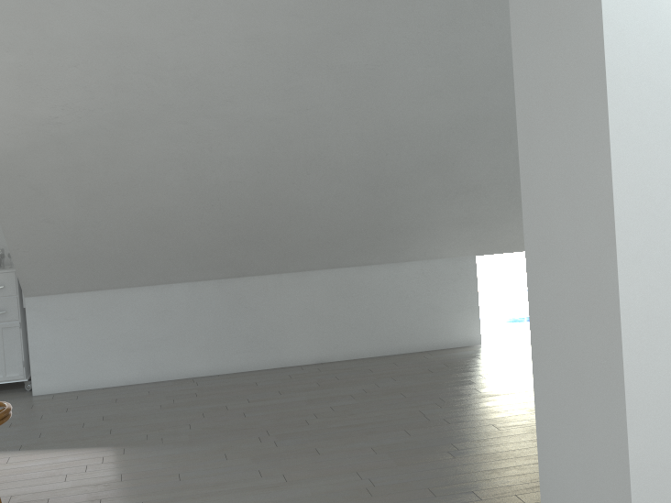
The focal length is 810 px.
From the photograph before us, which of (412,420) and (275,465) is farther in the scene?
(412,420)

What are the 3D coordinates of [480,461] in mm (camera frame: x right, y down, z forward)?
(884, 1281, 5117)

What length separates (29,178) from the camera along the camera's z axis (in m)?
5.90

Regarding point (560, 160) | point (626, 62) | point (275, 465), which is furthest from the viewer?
point (275, 465)

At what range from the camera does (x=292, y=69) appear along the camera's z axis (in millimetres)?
5486

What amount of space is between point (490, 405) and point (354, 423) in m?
1.07

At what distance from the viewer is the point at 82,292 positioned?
742 cm

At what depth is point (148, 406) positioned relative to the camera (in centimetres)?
680

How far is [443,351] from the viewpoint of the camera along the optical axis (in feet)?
26.9

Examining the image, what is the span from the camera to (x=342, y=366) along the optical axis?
25.7 feet

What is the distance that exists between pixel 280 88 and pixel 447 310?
11.5 feet

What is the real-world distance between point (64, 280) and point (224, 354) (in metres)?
1.65

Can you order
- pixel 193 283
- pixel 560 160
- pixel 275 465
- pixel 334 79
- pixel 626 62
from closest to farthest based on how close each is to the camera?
pixel 626 62 → pixel 560 160 → pixel 275 465 → pixel 334 79 → pixel 193 283

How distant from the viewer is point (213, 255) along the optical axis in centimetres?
731

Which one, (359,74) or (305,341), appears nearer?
(359,74)

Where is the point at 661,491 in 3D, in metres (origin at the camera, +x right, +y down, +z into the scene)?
(1.17, 0.86, 3.05)

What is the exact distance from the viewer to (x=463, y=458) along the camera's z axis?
204 inches

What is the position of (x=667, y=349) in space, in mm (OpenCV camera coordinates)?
(1189, 349, 3013)

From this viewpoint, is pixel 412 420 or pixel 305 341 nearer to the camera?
pixel 412 420

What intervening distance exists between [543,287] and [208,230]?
3998 millimetres

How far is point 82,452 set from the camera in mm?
5707

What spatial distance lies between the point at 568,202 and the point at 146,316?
17.0 ft

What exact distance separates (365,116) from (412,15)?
100 cm
